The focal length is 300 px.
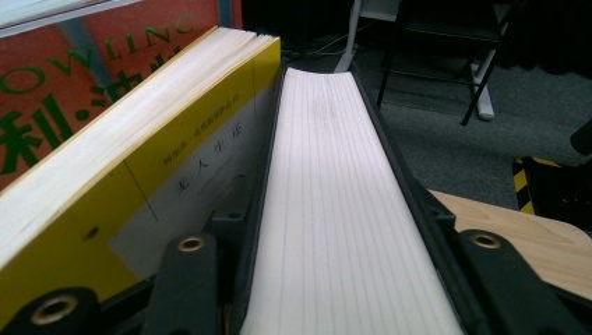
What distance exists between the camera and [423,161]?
4.291ft

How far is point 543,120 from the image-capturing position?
1520mm

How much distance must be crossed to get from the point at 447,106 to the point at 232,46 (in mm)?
1669

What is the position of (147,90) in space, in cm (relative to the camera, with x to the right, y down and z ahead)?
(-5.6, -2.9, 11.5)

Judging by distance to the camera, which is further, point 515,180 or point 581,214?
point 515,180

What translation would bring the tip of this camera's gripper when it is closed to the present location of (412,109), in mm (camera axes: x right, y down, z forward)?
(587, -300, 1428)

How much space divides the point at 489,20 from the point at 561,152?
68.3cm

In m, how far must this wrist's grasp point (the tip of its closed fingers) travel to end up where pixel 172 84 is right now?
0.07

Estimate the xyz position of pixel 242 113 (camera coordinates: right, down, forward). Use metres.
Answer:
(-0.024, -0.024, 0.136)

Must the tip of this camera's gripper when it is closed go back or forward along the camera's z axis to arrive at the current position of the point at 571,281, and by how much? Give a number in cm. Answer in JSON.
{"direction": "forward", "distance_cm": 18.7}

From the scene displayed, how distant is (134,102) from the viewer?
4.33 inches

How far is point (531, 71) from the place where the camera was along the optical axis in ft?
6.00

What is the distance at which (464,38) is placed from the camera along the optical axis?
3.986ft

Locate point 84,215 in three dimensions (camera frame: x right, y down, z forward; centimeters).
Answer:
(-6.0, 1.4, 8.6)

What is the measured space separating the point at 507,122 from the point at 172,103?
178.5cm

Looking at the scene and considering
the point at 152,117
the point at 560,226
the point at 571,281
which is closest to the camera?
the point at 152,117

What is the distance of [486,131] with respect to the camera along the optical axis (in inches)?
57.00

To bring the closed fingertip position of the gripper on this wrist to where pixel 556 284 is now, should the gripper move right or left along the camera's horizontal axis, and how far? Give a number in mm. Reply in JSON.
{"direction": "right", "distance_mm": 248}

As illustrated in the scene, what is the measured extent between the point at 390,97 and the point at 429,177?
551 millimetres

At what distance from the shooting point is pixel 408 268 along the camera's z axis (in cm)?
6.4

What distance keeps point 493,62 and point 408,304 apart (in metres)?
1.63

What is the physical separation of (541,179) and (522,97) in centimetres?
67.8

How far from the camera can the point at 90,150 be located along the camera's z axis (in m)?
0.09

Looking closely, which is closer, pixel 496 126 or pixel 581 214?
pixel 581 214

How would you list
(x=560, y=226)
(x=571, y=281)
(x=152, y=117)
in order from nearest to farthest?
(x=152, y=117), (x=571, y=281), (x=560, y=226)

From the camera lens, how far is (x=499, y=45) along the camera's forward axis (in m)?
1.21

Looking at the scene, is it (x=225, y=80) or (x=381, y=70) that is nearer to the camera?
(x=225, y=80)
